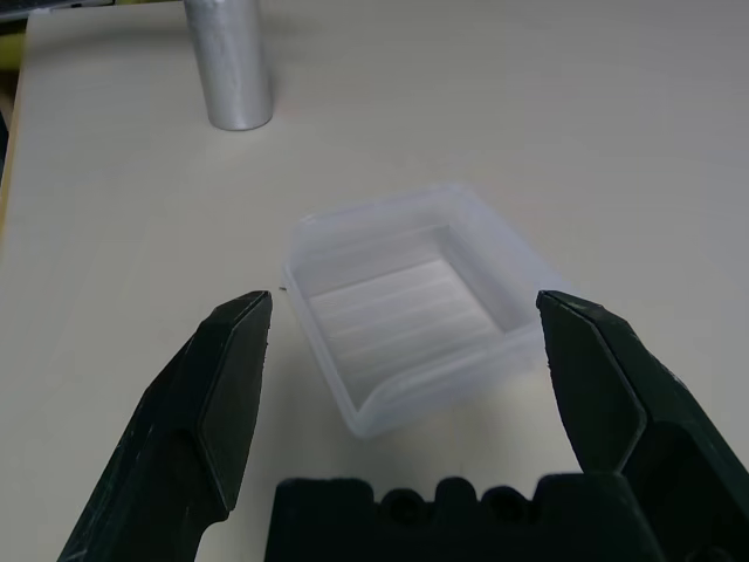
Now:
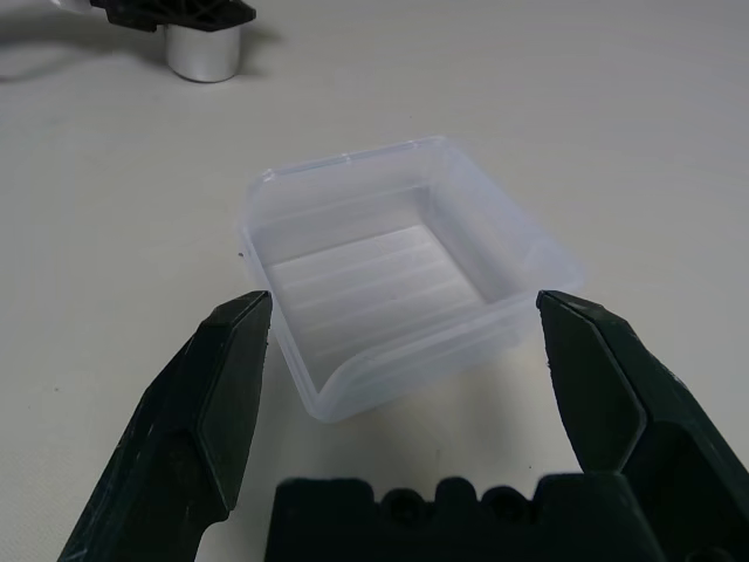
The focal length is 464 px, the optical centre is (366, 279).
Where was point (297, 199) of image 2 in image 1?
[333, 240]
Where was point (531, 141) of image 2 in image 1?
[542, 179]
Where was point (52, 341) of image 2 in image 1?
[124, 367]
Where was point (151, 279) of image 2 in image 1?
[205, 311]
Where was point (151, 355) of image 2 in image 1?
hidden
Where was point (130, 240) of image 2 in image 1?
[185, 277]
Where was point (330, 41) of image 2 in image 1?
[353, 88]
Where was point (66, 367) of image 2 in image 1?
[137, 389]
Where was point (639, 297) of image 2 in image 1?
[642, 325]
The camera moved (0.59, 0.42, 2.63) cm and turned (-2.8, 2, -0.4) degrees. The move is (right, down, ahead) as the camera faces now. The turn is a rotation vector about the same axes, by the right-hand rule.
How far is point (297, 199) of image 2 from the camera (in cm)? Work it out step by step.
Same point in image 1: (333, 240)
Lens distortion: small
Corrected for the turn = (333, 240) rotated by (2.8, -2, 0.4) degrees = (317, 217)
Parallax in x = 317 - 297 = 20 px
Pixels from centre = 317 - 366 = -49 px
Depth = (focal length * move right - pixels from centre * move ahead) / parallax = (464 * 0.59 - (-49) * 2.63) / 20 = (273.76 - (-128.87)) / 20 = 402.63 / 20 = 20.1 cm
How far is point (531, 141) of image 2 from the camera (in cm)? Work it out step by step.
Same point in image 1: (542, 179)
Lens distortion: small
Corrected for the turn = (542, 179) rotated by (2.8, -2, 0.4) degrees = (526, 158)
Parallax in y = 158 - 141 = 17 px
Pixels from centre = 158 - 279 = -121 px
Depth = (focal length * move down - pixels from centre * move ahead) / parallax = (464 * 0.42 - (-121) * 2.63) / 17 = (194.88 - (-318.23)) / 17 = 513.11 / 17 = 30.2 cm
